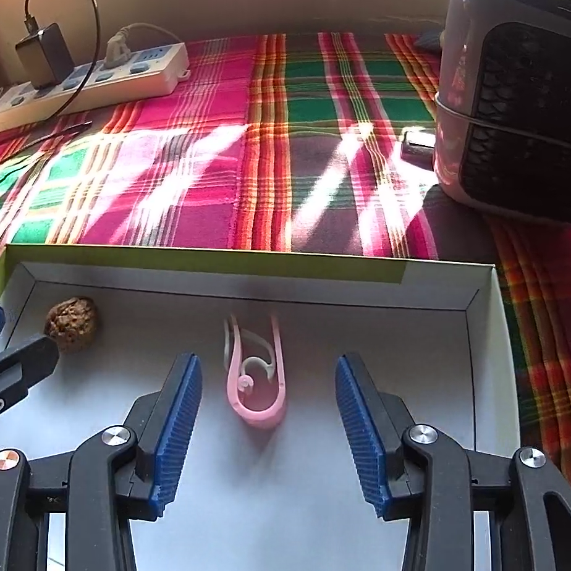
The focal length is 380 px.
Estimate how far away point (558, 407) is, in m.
0.126
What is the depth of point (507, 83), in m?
0.127
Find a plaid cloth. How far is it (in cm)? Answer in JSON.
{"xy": [275, 152], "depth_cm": 24.5}
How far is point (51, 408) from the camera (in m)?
0.155
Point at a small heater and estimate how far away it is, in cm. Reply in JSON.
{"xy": [547, 79], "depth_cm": 11.6}
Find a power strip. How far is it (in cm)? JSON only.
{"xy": [152, 73], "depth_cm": 30.3}
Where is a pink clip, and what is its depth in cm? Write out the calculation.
Position in the image: (255, 403)
Endpoints: (227, 374), (283, 369)
Size in pixels = √((283 - 227)² + (374 - 369)²) = 56 px
Real size ≈ 2.1 cm
Distance = focal length × real size / size in pixels = 380 × 2.1 / 56 = 14.2 cm
